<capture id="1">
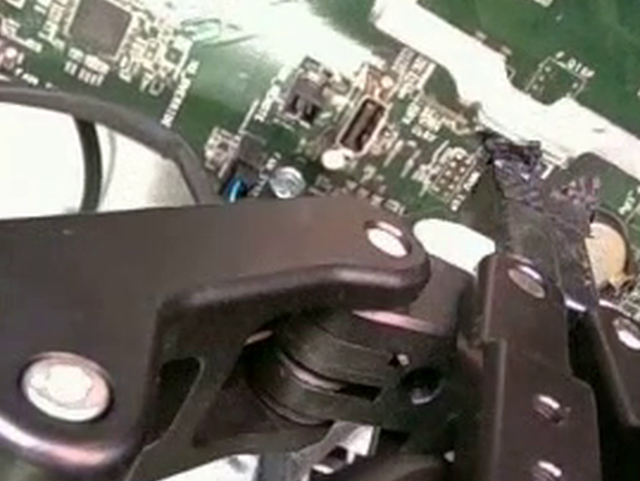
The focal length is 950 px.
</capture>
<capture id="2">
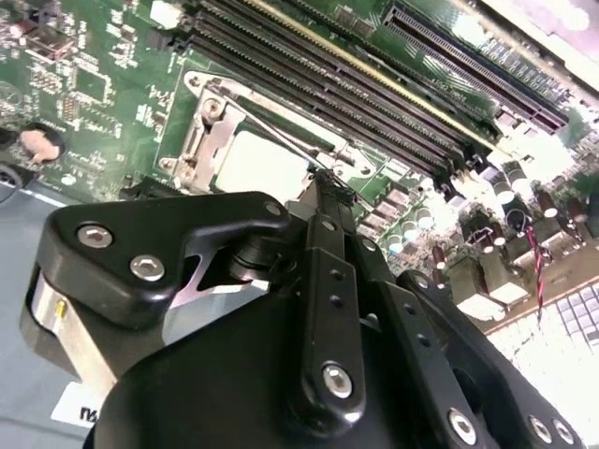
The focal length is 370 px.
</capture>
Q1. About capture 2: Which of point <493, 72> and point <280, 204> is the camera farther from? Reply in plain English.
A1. Out of point <493, 72> and point <280, 204>, the one further from the camera is point <493, 72>.

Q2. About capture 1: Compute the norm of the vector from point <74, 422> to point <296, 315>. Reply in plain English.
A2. A straight line from point <74, 422> to point <296, 315> would be 1.6 inches long.

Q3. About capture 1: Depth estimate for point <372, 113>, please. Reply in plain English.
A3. By my estimate, point <372, 113> is 8.0 inches from the camera.

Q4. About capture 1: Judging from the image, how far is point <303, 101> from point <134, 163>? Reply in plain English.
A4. The distance separating point <303, 101> and point <134, 163> is roughly 2.0 inches.

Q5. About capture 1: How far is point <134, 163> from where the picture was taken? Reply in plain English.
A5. The range from the camera to point <134, 163> is 9.6 inches.

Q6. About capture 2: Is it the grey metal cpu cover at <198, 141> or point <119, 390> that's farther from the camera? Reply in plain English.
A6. Between the grey metal cpu cover at <198, 141> and point <119, 390>, the greater distance from the camera belongs to the grey metal cpu cover at <198, 141>.

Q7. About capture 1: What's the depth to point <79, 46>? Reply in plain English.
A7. The camera is separated from point <79, 46> by 8.5 inches.

